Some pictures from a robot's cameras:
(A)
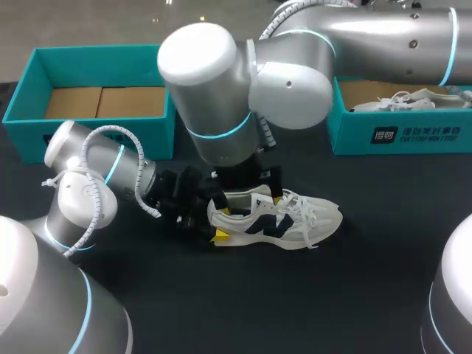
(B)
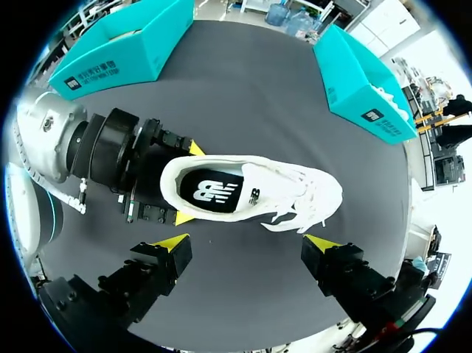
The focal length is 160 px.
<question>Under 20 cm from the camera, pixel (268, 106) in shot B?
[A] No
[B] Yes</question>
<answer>[A] No</answer>
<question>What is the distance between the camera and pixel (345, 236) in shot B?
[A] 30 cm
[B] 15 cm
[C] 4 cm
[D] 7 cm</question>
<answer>[A] 30 cm</answer>
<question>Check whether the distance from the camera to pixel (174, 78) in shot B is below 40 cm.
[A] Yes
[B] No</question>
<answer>[A] Yes</answer>
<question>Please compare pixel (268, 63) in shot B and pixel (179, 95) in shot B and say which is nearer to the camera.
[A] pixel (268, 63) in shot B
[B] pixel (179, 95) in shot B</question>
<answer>[B] pixel (179, 95) in shot B</answer>
